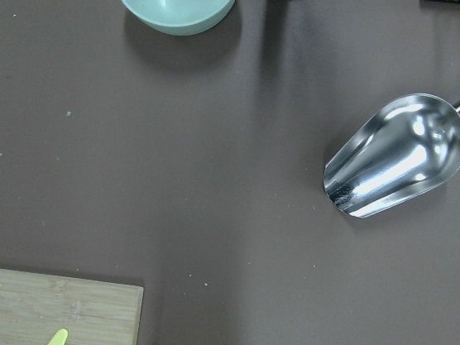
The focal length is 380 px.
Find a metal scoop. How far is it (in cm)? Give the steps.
Pixel: (409, 149)
Edges: (413, 94), (453, 174)
Size in pixels = √((453 - 413)² + (174 - 94)²) = 89 px
True size ≈ 9.0 cm
Depth = focal length · true size / size in pixels = 380 · 9.0 / 89 = 38.4 cm
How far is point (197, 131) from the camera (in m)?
0.431
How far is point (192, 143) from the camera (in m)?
0.430
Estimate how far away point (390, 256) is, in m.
0.411
